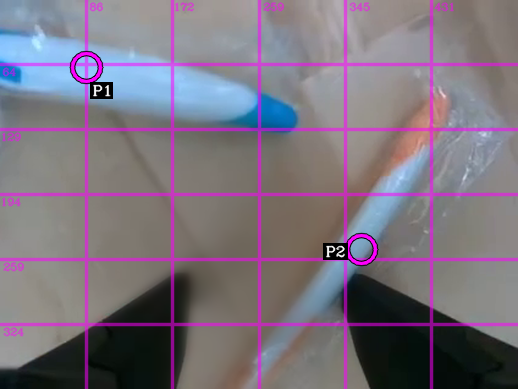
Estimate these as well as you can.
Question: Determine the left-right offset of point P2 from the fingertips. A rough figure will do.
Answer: right 2 cm

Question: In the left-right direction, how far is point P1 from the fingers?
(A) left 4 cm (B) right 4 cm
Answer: A

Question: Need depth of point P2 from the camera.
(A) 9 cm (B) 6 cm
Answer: A

